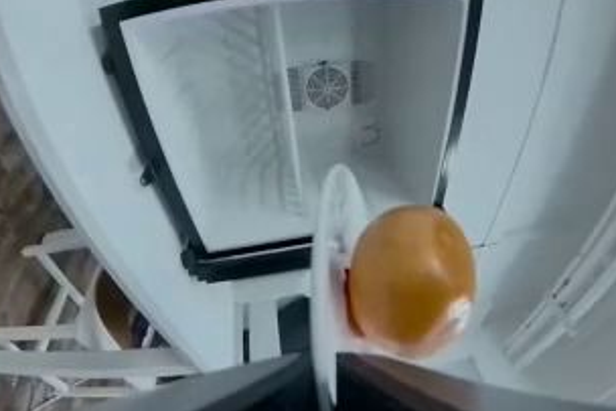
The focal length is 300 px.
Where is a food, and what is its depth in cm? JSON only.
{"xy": [412, 282], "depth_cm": 14.1}
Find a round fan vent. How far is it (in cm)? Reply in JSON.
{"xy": [327, 84], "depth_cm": 56.8}
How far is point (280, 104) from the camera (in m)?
0.580
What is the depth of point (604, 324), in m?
1.835
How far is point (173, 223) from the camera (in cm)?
47.8
